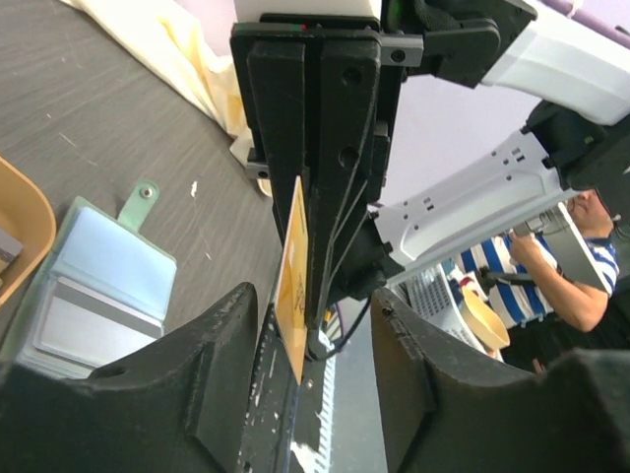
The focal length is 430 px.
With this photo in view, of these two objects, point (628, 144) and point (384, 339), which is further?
point (628, 144)

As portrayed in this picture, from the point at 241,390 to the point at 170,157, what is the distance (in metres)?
0.43

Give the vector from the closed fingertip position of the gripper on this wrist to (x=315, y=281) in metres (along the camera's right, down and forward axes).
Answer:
(0.001, 0.001, 0.041)

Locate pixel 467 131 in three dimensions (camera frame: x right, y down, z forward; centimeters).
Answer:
(27.2, -18.7, 75.8)

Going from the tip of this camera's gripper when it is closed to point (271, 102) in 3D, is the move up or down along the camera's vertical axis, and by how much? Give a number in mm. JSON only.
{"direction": "up", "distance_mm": 72}

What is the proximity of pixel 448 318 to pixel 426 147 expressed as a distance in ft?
1.14

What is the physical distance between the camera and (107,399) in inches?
1.76

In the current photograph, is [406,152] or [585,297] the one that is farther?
[585,297]

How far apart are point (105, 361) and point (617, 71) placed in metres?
0.43

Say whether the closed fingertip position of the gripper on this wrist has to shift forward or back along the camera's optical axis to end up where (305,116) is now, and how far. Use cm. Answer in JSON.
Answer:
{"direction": "forward", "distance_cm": 2.8}

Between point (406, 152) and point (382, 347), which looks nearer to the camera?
point (382, 347)

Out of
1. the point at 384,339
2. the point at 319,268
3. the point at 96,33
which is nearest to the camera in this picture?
the point at 384,339

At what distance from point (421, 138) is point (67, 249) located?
63.0 centimetres

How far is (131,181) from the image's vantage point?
0.42 metres

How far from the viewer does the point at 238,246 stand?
51.8 cm

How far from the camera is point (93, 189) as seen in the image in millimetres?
371

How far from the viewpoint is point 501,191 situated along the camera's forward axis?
442mm

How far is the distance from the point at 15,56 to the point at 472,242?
48.4cm

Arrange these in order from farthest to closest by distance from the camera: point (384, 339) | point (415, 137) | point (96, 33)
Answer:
point (415, 137) → point (96, 33) → point (384, 339)

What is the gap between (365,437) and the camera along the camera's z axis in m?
0.54

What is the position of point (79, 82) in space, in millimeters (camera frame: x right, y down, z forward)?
(-234, -153, 422)

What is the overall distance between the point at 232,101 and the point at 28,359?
465 mm

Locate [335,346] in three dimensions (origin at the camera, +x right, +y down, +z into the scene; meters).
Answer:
(0.028, 0.153, 0.594)

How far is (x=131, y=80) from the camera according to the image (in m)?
0.50

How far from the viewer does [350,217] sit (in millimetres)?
230

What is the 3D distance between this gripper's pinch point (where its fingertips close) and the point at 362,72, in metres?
0.08

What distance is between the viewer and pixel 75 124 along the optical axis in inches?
15.36
